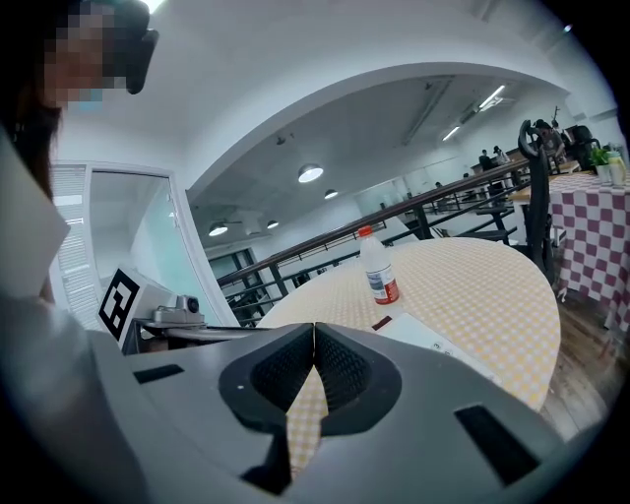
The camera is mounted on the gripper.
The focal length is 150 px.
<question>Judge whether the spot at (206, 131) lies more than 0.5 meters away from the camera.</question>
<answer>Yes.</answer>
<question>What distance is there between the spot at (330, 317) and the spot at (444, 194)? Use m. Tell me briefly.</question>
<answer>It comes to 1.22 meters.</answer>
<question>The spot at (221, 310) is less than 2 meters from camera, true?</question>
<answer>Yes.</answer>
